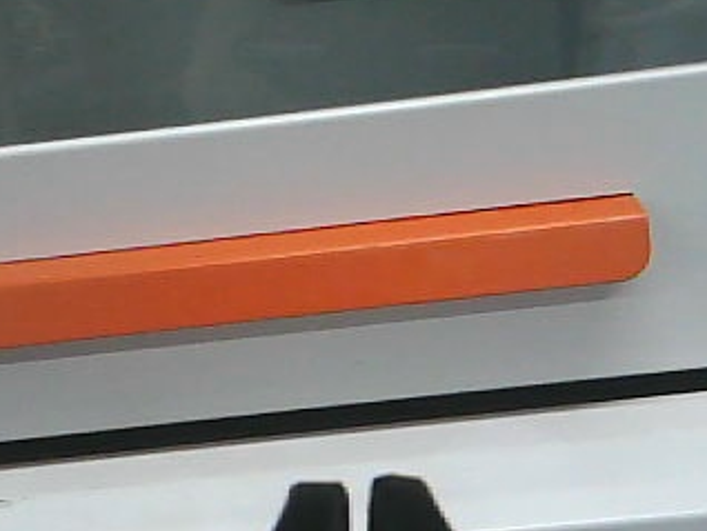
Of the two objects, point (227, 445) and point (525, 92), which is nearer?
point (525, 92)

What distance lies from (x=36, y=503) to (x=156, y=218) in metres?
0.102

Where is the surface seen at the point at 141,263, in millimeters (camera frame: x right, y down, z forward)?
(-68, -1, 358)

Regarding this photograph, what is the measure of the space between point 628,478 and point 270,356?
0.123 meters

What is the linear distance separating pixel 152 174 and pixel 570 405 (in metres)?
0.164

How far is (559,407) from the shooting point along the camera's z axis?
0.387 metres

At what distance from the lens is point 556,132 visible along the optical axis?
1.160 feet

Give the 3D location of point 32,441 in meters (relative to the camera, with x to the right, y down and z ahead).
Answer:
(-0.114, 0.063, 0.397)

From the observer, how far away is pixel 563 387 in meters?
0.389

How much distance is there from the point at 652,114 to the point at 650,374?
9.4 centimetres

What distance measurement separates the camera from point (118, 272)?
1.156 feet

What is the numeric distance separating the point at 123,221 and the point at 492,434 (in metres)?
0.143

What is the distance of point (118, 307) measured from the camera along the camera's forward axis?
35.4 cm

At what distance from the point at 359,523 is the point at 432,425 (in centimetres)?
5.7

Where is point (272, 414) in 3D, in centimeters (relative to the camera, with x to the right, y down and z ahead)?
(-2.8, 5.3, 39.4)

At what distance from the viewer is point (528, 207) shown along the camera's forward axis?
0.364 meters

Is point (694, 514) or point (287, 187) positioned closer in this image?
point (694, 514)

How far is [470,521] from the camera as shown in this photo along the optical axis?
33.6cm

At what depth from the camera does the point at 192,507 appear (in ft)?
1.164

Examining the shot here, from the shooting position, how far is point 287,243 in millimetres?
360

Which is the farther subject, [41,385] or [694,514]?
[41,385]
